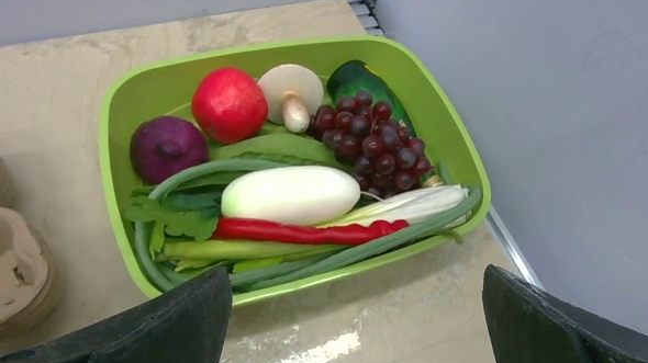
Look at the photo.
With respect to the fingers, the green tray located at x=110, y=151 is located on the left.
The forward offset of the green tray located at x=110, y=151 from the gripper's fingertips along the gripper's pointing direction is 221 millimetres.
